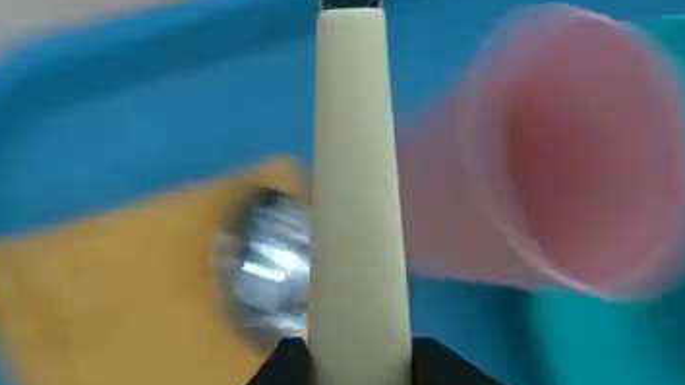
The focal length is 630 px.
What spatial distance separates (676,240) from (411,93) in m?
0.131

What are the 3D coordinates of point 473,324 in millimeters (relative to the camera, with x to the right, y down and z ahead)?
(56, 57, 272)

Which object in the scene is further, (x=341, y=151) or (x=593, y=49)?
(x=593, y=49)

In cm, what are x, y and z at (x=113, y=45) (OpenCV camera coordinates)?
(-8.1, -5.2, 22.0)

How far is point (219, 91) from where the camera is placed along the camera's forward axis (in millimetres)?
241

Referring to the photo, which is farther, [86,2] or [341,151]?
[86,2]

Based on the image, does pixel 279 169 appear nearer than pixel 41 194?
No

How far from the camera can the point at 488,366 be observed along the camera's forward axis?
27.2 cm

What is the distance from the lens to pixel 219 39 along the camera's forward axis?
9.57 inches

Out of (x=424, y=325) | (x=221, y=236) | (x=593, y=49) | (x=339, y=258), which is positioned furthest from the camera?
(x=424, y=325)

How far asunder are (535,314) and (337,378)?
196 mm

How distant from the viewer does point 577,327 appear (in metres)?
0.282

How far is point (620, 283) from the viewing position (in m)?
0.172

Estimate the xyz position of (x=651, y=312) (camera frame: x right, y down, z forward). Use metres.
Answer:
(0.141, 0.056, 0.294)

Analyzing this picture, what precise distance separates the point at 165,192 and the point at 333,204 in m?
0.136

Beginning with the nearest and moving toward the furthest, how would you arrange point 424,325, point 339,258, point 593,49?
point 339,258 → point 593,49 → point 424,325

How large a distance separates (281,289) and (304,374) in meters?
0.139

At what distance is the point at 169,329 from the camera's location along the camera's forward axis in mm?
206

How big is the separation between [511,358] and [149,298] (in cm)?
16.2

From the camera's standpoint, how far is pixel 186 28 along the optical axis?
0.233 metres

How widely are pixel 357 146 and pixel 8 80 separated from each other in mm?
152

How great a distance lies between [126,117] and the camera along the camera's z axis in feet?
0.734

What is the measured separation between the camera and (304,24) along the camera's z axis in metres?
0.261
